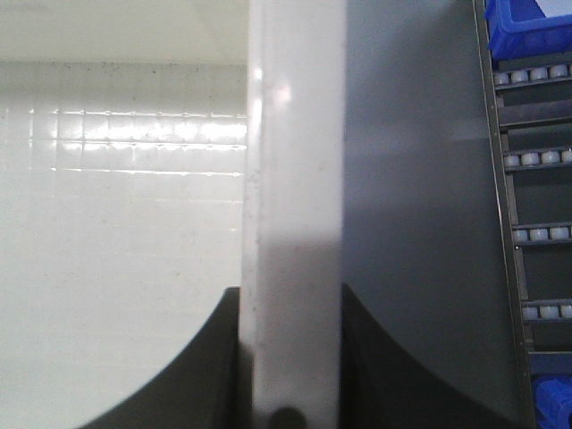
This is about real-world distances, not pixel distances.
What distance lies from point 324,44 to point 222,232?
232mm

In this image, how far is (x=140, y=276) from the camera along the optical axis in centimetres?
28.5

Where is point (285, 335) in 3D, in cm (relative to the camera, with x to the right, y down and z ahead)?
(-0.1, 2.4, 7.8)

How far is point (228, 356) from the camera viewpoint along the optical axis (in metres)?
0.082

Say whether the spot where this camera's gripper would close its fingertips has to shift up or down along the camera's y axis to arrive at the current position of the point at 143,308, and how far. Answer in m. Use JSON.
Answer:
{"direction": "down", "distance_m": 0.039}

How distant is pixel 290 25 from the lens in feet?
0.260

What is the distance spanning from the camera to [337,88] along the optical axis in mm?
80

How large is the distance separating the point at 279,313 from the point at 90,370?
0.273m

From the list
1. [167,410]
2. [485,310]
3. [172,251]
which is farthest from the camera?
[485,310]

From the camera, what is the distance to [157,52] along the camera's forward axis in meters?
0.292

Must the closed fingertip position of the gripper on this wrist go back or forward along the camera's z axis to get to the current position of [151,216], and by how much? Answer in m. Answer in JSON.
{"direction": "forward", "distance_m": 0.160}

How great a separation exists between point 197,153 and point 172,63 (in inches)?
3.08

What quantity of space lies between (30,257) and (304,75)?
0.991 feet

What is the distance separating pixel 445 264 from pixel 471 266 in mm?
55

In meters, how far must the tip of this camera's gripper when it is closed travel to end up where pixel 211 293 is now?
0.194

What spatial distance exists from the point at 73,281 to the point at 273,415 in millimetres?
271

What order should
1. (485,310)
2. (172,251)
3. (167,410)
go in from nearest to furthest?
(167,410) < (172,251) < (485,310)

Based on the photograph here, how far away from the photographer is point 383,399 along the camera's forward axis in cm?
7.0

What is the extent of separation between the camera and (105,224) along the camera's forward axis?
0.961 ft

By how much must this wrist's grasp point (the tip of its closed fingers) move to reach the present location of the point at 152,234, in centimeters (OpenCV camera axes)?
(-8.6, -0.9, 15.9)

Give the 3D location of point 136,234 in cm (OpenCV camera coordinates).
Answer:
(-9.7, 2.1, 28.5)

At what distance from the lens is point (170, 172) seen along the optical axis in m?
0.284

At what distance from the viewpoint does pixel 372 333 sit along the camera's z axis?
90mm

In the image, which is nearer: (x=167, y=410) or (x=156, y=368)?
(x=167, y=410)

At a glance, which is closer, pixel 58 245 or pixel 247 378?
pixel 247 378

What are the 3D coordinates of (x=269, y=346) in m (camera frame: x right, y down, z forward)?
(-0.003, 0.025, 0.078)

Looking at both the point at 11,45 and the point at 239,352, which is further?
the point at 11,45
